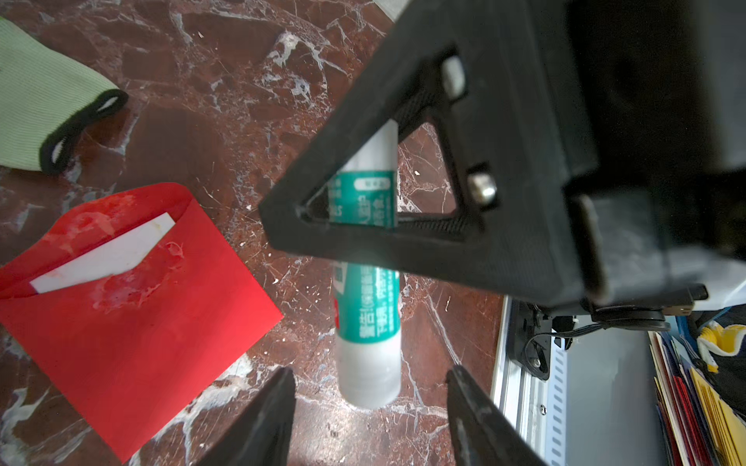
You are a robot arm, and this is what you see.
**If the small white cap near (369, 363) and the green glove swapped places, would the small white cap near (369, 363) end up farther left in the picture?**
yes

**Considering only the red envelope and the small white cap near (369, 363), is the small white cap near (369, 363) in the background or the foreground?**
the foreground

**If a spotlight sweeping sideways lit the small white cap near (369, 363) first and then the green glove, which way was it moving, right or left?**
left

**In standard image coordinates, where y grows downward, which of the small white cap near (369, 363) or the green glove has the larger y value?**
the small white cap

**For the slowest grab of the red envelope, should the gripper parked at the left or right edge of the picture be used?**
right

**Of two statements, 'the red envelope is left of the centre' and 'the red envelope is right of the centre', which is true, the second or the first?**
the first

